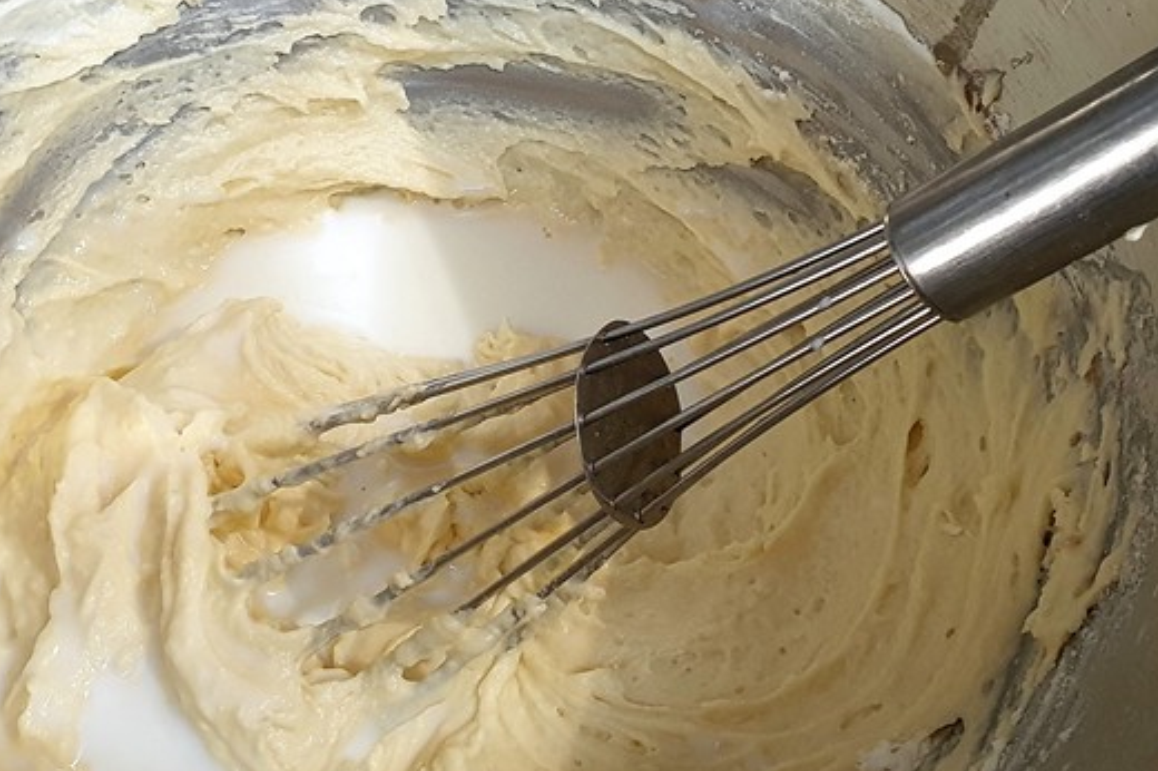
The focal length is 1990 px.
The creamy yellow batter is at a depth of 315 millimeters.
A string stretched from the creamy yellow batter at x=152, y=399 to the whisk wire at x=646, y=444 would measure 83 millimeters.
